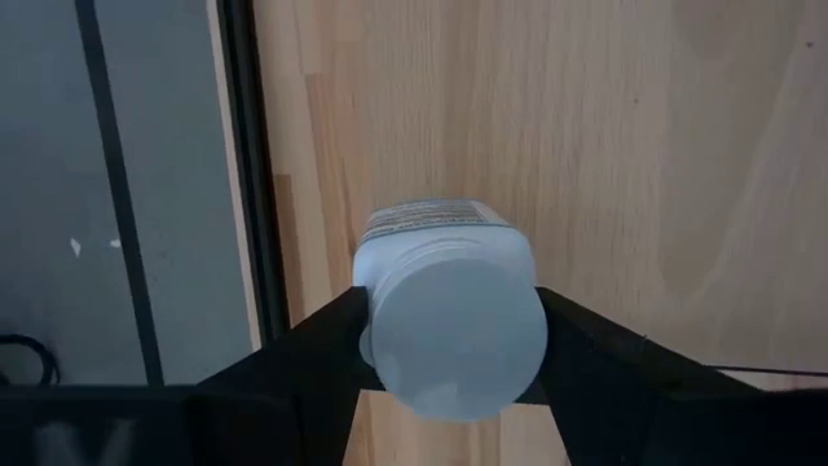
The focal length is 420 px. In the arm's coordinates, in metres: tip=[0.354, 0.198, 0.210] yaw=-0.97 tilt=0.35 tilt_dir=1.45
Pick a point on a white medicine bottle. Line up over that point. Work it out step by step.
White medicine bottle: pixel (446, 325)
Spot straight below the gripper: (455, 310)
Error right in the image ≈ 0.003 m
Error up in the image ≈ 0.002 m
Image right, in the arm's axes = (cos(yaw), sin(yaw)) = (cos(-0.97), sin(-0.97)) = (0.565, -0.825)
Image up, in the arm's axes = (-sin(yaw), cos(yaw)) = (0.825, 0.565)
Move = error right × image right + error up × image up = 0.003 × (0.565, -0.825) + 0.002 × (0.825, 0.565) = (0.003, -0.001) m
Target = tip + move = (0.354, 0.198) + (0.003, -0.001) = (0.357, 0.197) m
Distance to move = √(0.003² + (-0.001)²) = 0.003 m
Lined up before moving (within 0.02 m)? 0.003 < 0.02, so yes
